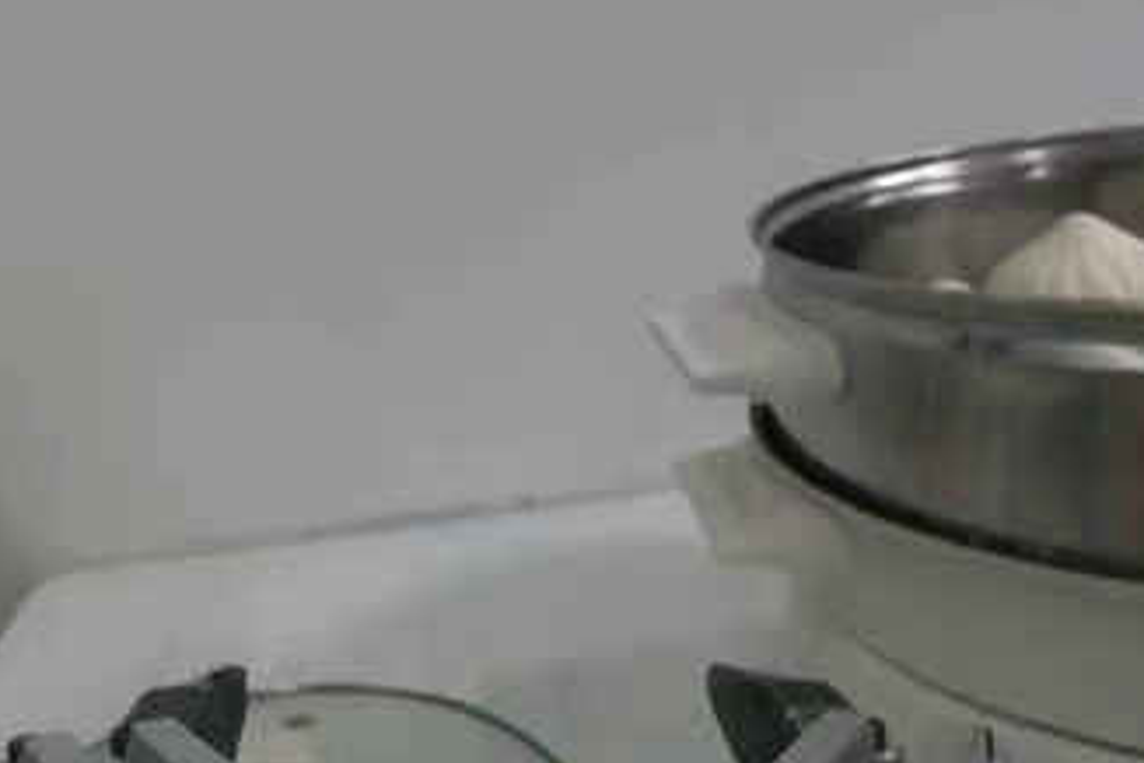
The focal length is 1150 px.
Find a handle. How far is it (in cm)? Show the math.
Pixel: (739, 344)
Edges: (662, 344), (834, 344)
Apparent size = 834 - 662 = 172 px
Actual size ≈ 5.5 cm
Distance = focal length × actual size / apparent size = 1150 × 5.5 / 172 = 36.8 cm
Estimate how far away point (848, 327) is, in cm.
33.9
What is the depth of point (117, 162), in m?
0.67
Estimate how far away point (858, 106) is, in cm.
67.6
